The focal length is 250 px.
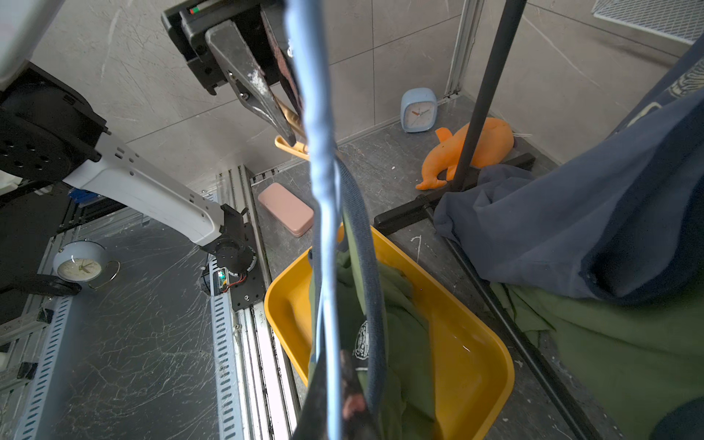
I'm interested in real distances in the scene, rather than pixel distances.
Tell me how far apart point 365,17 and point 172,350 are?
2.626 feet

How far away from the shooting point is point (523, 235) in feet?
0.841

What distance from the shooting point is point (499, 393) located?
0.322 meters

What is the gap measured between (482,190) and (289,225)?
1.318ft

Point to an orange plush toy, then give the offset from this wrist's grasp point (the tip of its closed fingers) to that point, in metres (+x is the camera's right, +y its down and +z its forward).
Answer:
[491,141], offset (0.330, -0.211, 0.439)

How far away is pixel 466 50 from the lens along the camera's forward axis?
720 millimetres

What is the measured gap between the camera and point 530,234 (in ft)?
0.807

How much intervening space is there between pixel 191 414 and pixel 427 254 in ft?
1.667

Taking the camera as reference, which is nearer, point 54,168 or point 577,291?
point 577,291

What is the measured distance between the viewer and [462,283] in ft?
1.534

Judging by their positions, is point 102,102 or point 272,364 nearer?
point 272,364

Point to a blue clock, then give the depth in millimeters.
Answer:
[418, 110], 656 millimeters

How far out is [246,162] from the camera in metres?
0.748

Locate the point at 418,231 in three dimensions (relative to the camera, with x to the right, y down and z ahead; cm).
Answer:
(17.4, 2.2, 54.0)

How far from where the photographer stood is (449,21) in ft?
2.184

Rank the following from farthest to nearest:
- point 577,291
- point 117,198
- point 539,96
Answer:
point 539,96 → point 117,198 → point 577,291

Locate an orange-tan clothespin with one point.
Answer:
(295, 150)

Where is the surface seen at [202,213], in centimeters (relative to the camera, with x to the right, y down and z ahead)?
(-22.6, -1.1, 40.7)

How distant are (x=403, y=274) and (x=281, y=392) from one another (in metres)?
0.287

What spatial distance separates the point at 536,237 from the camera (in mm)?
239
